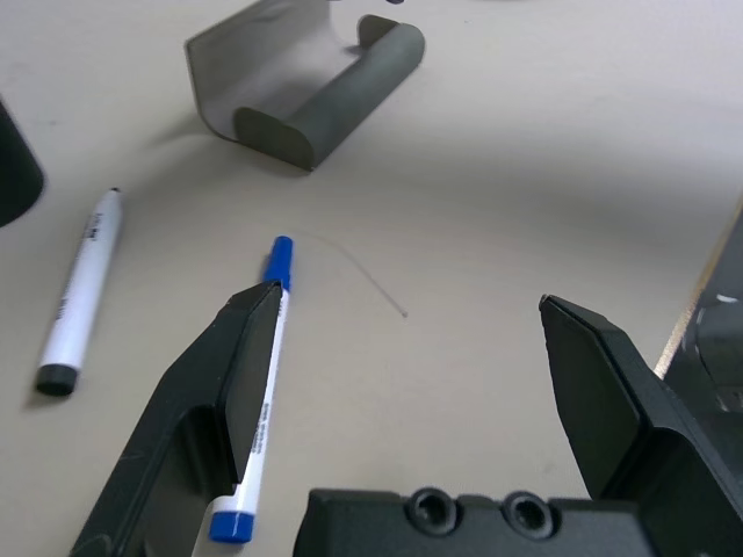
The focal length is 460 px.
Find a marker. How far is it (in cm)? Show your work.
Location: (63, 356)
Opposite edges: (66, 286), (98, 297)
Span in the image = √((98 − 66)² + (297 − 286)²) = 34 px
Actual span ≈ 1.5 cm
Distance from the camera = focal length × actual span / span in the image = 460 × 1.5 / 34 = 20.3 cm
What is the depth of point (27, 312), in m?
0.21
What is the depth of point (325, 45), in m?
0.37
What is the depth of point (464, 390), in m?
0.20
